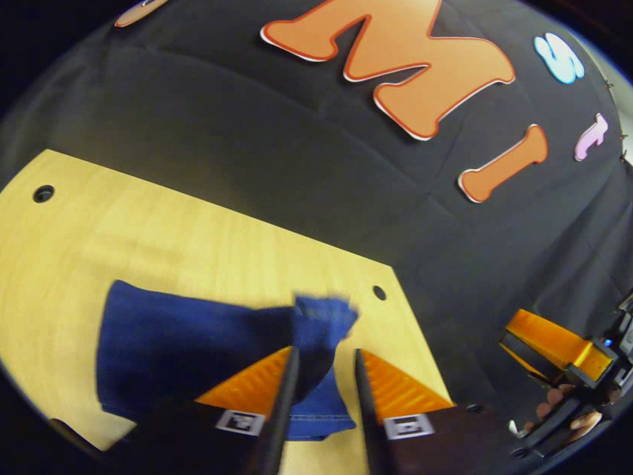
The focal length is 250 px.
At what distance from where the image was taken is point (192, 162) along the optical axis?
1.386ft

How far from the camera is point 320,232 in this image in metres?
0.63

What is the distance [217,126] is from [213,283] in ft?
1.06

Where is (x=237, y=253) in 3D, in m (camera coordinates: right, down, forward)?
(-0.165, 0.037, 0.488)

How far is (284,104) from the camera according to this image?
1.149 ft

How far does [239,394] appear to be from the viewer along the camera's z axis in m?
0.08

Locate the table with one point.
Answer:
[95, 237]

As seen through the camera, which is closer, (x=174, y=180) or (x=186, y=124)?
(x=186, y=124)

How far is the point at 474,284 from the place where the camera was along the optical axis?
64.6 centimetres

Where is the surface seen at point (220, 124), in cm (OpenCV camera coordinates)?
(-17.1, -22.9, 36.4)

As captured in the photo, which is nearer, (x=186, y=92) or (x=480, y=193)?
(x=186, y=92)

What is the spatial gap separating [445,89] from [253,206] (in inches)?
19.09

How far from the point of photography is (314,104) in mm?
357

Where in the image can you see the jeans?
(187, 350)

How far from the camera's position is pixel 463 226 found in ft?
1.99

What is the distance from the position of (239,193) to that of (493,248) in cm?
71.9

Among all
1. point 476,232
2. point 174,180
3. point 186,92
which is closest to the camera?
point 186,92

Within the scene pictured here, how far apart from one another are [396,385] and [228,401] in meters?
0.08

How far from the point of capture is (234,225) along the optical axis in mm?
533
